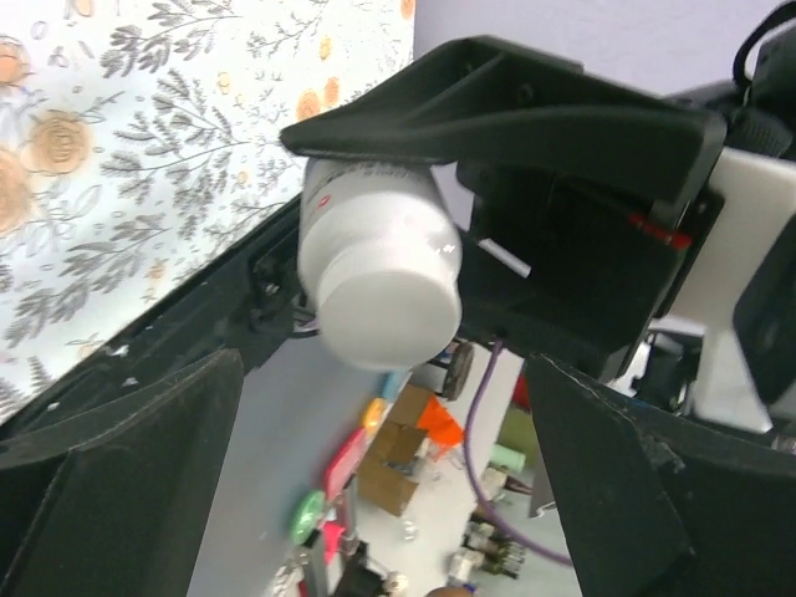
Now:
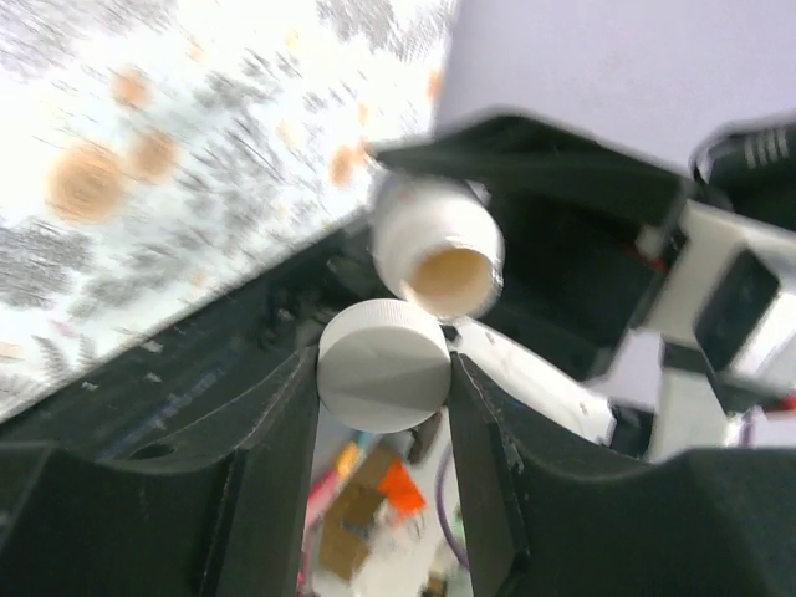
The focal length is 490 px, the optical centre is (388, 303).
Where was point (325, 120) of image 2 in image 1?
[278, 63]
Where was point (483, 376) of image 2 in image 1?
moved
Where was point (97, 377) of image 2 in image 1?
[57, 395]
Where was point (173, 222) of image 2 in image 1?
[109, 214]
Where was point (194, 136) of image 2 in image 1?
[112, 110]
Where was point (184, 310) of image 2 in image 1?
[150, 306]
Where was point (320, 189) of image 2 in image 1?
hidden
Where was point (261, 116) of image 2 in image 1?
[195, 72]
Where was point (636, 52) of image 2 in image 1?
out of view
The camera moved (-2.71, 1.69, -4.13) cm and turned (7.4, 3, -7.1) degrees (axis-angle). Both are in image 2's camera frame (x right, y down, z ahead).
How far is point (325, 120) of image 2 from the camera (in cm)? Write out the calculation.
Same point in image 1: (278, 63)
Lens distortion: small
Without the rotation = (278, 63) rotated by (-7.4, -3, 7.1) degrees = (283, 122)
Disparity in x = 283 - 325 = -42 px
Pixels from centre = 283 - 388 = -105 px
Depth = (focal length · move right - pixels from centre · move ahead) / disparity = (490 · (-2.71) - (-105) · (-4.13)) / (-42) = (-1327.9 - 433.65) / (-42) = -1761.55 / (-42) = 41.9 cm
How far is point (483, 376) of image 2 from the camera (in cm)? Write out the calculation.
Same point in image 1: it moved, so can't triangulate
Depth by eye ≈ 11.6 cm
